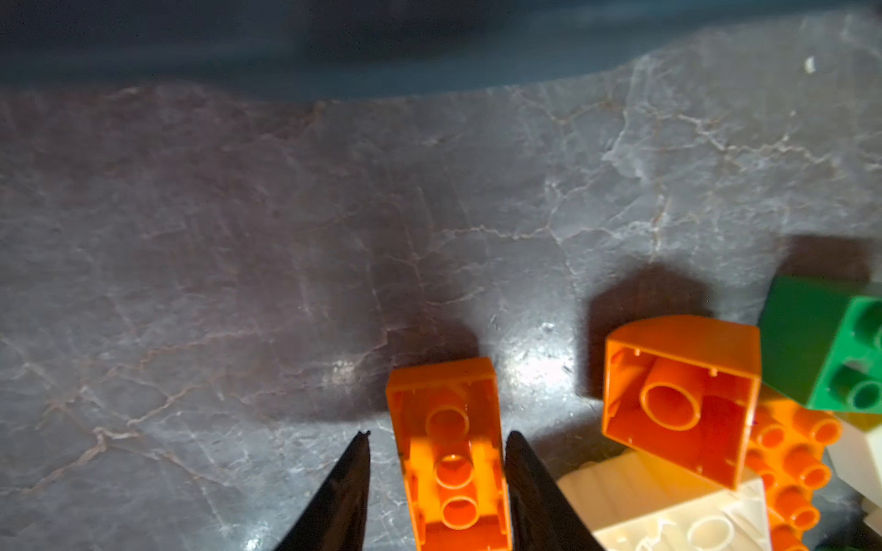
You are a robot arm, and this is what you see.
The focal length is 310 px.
Q1. How far is the flipped orange brick near <451, 457> from my fingertips? I need it in cm. Reply in plain English.
A1. The gap between the jaw tips and the flipped orange brick near <451, 457> is about 0.8 cm.

